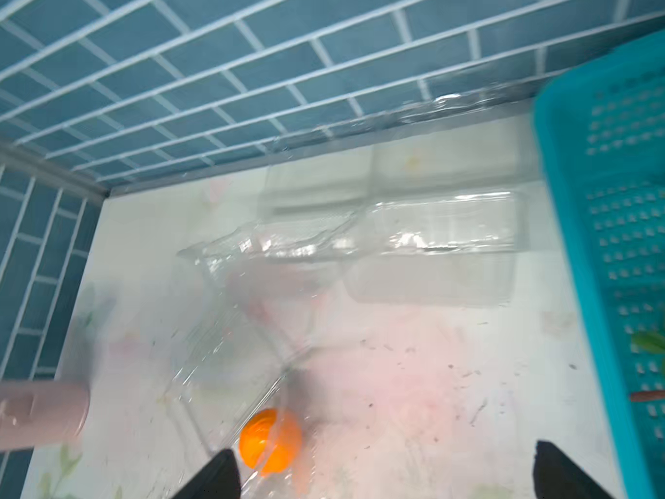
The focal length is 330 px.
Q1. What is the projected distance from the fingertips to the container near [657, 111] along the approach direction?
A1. 23.4 cm

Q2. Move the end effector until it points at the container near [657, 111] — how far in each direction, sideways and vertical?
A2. right: 22.7 cm, then up: 7.7 cm

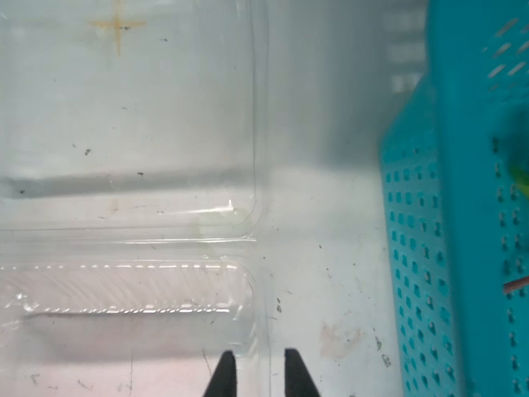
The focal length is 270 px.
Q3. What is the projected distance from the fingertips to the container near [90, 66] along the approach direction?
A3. 12.8 cm

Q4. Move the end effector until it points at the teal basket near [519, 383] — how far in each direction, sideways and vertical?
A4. right: 18.0 cm, then down: 9.5 cm

